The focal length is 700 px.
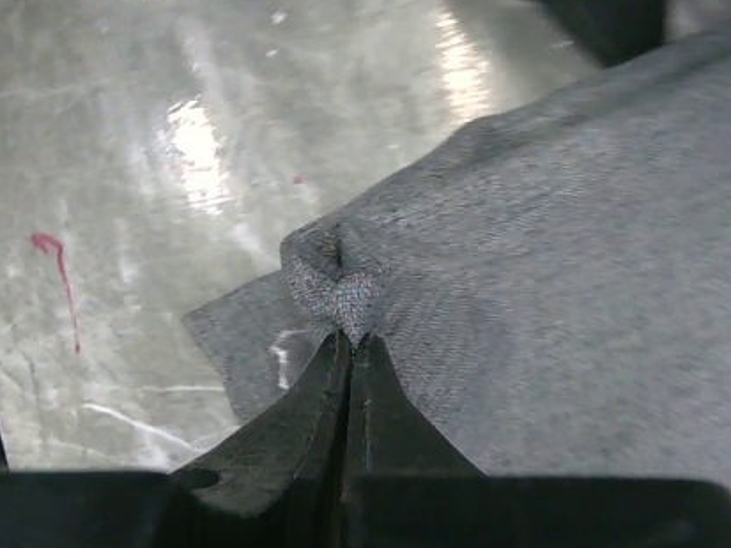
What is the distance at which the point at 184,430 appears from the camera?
0.231 metres

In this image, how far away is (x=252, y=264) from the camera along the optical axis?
225 mm

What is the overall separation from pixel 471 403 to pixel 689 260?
8.4cm

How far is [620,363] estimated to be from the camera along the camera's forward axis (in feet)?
0.733

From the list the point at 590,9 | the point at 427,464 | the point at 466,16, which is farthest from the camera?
the point at 466,16

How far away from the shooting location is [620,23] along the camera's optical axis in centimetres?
19.8

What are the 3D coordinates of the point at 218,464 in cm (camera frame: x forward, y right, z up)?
(8.1, -1.7, -2.2)

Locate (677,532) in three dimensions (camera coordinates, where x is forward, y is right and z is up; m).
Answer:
(0.032, 0.014, -0.012)

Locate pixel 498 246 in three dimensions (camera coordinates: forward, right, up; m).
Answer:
(0.219, 0.042, 0.009)

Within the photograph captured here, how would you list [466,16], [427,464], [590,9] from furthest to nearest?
1. [466,16]
2. [590,9]
3. [427,464]

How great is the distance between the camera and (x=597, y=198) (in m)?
0.216

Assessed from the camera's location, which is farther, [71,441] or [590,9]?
[71,441]

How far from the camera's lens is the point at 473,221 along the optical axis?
0.216 m

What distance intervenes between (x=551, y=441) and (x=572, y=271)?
56 millimetres

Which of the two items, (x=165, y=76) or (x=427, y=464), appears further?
(x=165, y=76)

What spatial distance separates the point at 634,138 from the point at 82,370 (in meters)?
0.191

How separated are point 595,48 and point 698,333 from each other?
0.316ft

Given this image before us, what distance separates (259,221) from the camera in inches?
8.81

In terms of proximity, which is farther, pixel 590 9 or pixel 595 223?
pixel 595 223

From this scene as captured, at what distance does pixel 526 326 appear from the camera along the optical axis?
0.223 meters

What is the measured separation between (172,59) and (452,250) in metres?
0.107

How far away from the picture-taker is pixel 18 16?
21.9cm

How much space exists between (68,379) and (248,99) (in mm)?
109
